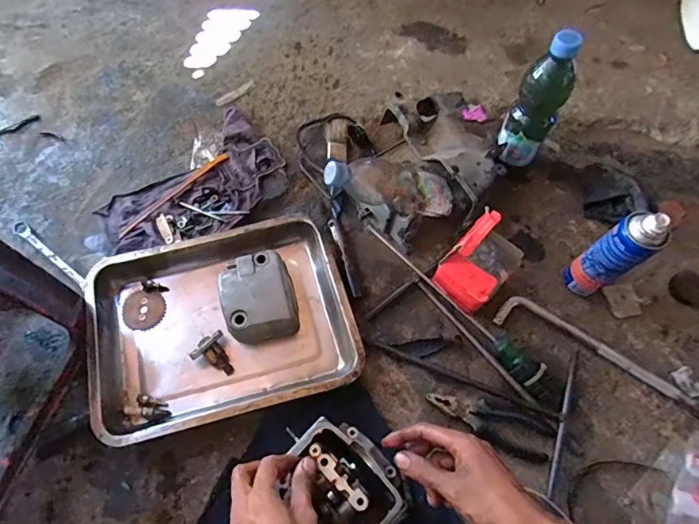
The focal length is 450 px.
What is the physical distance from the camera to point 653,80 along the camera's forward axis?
33.50 inches

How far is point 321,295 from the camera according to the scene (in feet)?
2.167

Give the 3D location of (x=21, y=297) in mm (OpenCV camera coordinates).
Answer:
(-375, 40, 480)

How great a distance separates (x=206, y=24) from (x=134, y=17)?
0.165 meters

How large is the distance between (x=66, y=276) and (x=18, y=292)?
198mm

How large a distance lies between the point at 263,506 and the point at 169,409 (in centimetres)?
24.0

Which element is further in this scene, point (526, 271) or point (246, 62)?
point (246, 62)

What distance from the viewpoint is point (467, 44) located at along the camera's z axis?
894mm

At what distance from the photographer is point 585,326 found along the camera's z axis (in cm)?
67.8

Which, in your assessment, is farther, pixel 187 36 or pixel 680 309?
pixel 187 36

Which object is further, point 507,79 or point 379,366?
point 507,79

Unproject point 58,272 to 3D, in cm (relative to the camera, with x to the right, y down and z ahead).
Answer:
(-45.8, 1.7, 66.4)

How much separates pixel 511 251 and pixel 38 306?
1.939 ft

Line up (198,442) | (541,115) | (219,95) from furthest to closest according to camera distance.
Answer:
(219,95), (541,115), (198,442)

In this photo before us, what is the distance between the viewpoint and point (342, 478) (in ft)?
1.555

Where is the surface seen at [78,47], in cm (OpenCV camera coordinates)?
(-57.2, -45.2, 89.6)

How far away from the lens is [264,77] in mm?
845

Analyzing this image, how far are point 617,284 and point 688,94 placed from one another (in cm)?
39.2

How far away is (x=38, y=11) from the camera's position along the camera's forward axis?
3.014 ft

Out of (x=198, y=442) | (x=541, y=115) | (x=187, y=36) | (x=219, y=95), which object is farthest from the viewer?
(x=187, y=36)

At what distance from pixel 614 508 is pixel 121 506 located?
59.8 centimetres

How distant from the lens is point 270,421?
23.29 inches

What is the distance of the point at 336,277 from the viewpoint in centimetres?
63.2
